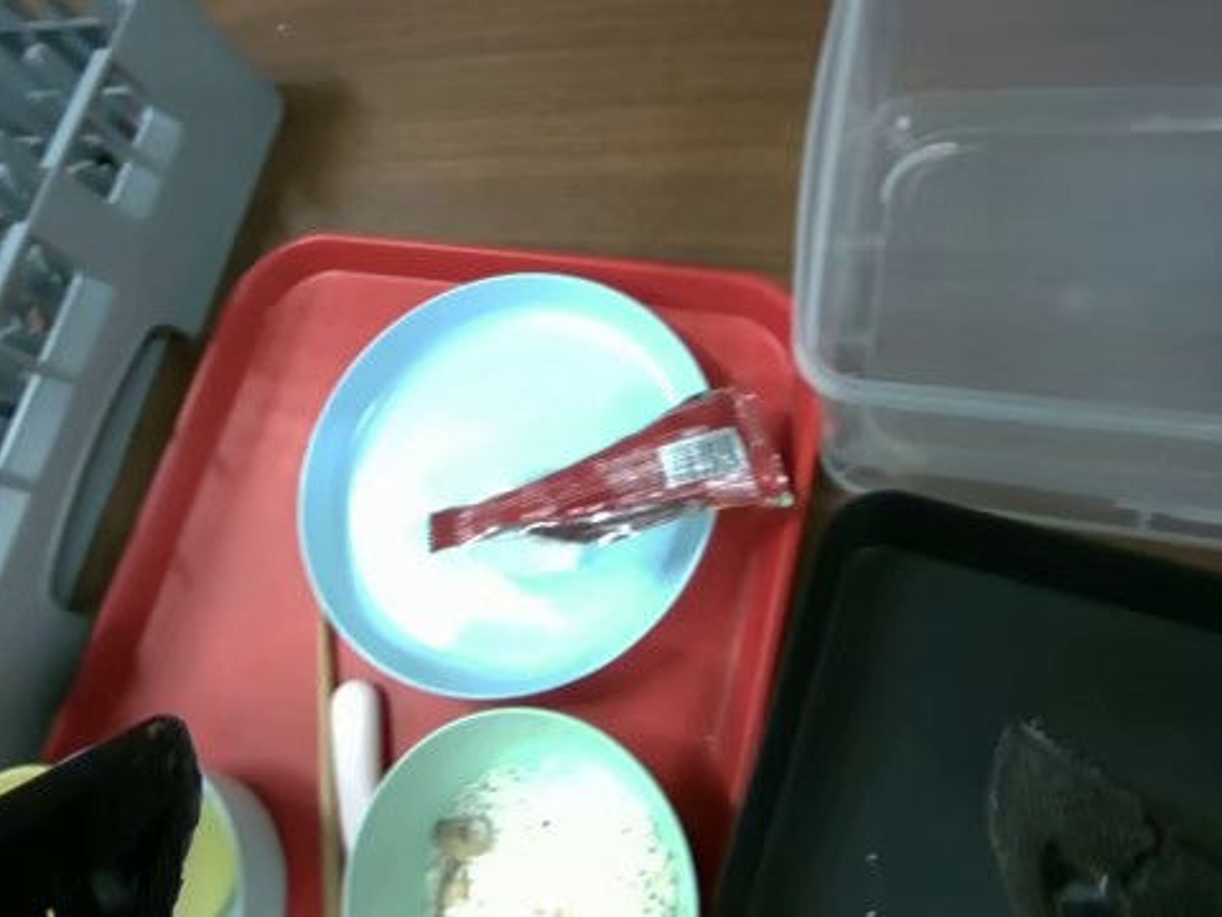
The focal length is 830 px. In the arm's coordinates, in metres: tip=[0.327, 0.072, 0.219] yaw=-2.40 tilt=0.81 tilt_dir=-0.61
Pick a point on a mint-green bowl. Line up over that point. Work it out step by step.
Mint-green bowl: pixel (525, 737)
Spot straight below the gripper: (733, 761)
Gap right in the image ≈ -0.073 m
Gap up in the image ≈ 0.008 m
Image right, in the arm's axes = (cos(yaw), sin(yaw)) = (cos(-2.40), sin(-2.40)) = (-0.737, -0.675)
Image up, in the arm's axes = (-sin(yaw), cos(yaw)) = (0.675, -0.737)
Move = gap right * image right + gap up * image up = -0.073 * (-0.737, -0.675) + 0.008 * (0.675, -0.737) = (0.059, 0.043) m
Goal = tip + move = (0.327, 0.072) + (0.059, 0.043) = (0.386, 0.115) m
Length of the move = sqrt(0.059^2 + 0.043^2) = 0.073 m
Already lined up (within 0.02 m)? 0.073 >= 0.02, so no
